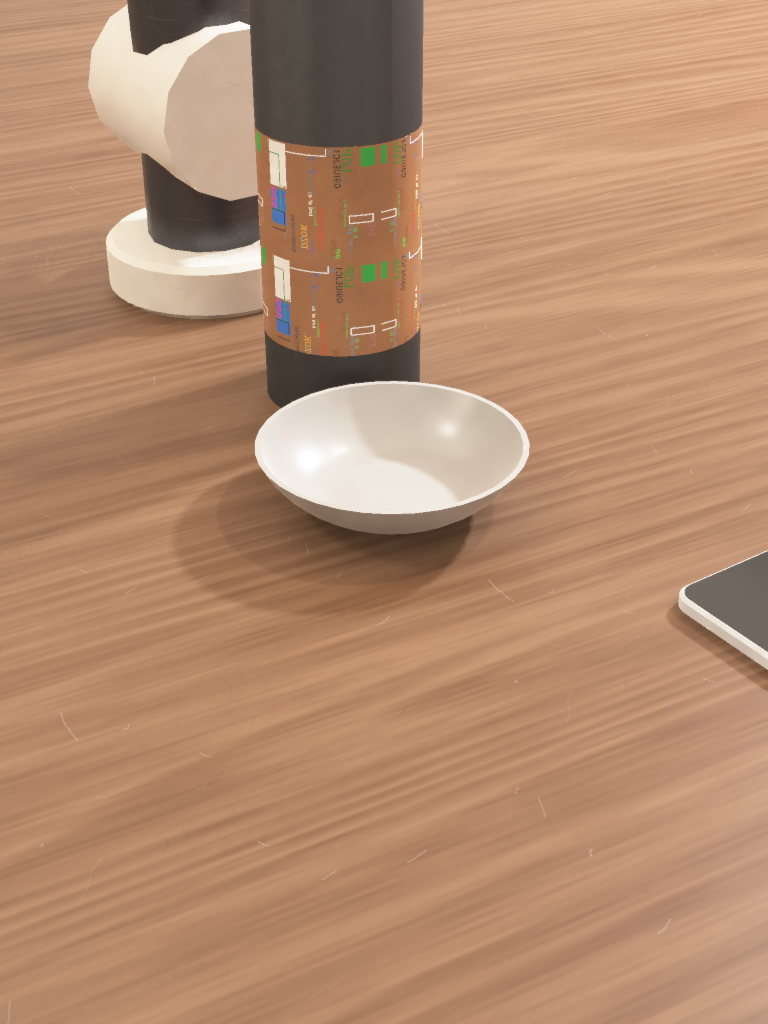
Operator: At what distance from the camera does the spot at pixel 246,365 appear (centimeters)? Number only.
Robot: 90.2
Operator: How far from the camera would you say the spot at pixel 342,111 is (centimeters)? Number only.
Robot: 75.0
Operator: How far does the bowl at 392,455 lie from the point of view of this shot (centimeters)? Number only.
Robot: 79.9
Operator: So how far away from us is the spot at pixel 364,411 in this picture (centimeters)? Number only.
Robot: 80.7
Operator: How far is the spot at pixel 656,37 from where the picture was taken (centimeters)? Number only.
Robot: 154.9
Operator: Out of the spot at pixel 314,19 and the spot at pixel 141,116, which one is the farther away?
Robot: spot at pixel 141,116
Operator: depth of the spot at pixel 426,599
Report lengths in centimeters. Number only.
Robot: 69.3
